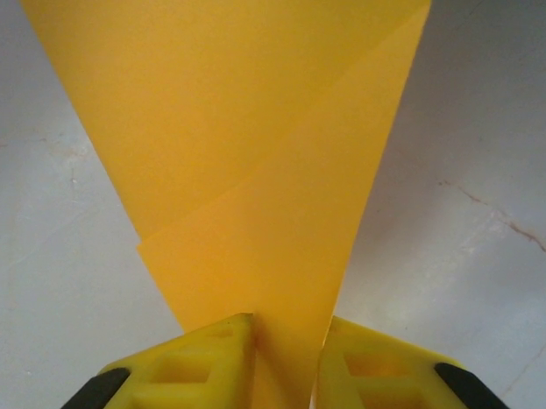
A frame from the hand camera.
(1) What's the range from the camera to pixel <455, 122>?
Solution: approximately 10.1 centimeters
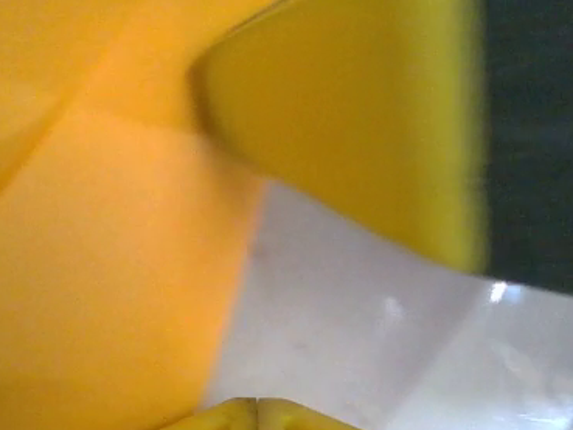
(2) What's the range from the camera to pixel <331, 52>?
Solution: approximately 6.7 centimeters
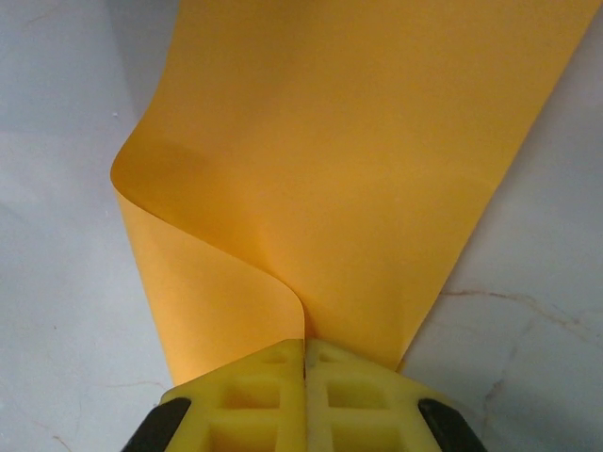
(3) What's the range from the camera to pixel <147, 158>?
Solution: approximately 11.4 centimeters
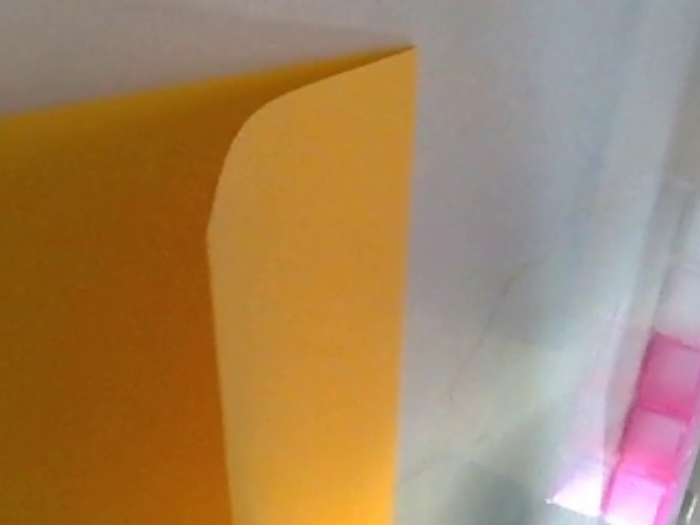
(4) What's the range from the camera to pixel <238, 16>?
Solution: approximately 9.9 centimeters
